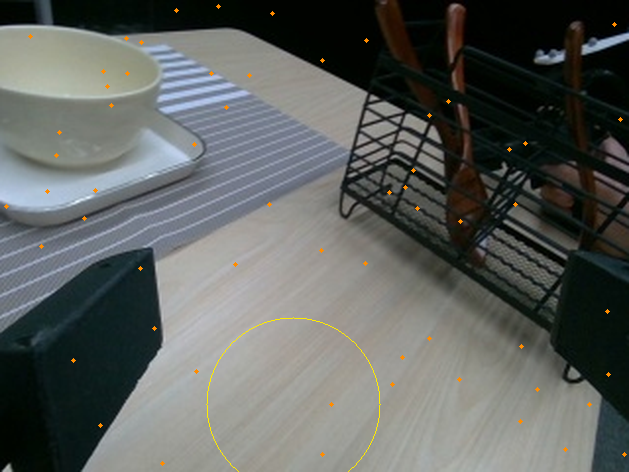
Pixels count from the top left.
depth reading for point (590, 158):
20.7 centimeters
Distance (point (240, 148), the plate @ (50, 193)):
15.9 centimeters
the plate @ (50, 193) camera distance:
27.7 centimeters
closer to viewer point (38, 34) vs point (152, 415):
point (152, 415)
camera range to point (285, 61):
59.5 centimeters
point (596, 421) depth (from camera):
24.4 centimeters
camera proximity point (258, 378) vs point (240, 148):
point (258, 378)
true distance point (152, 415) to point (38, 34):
28.8 centimeters
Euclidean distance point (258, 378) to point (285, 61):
49.4 centimeters
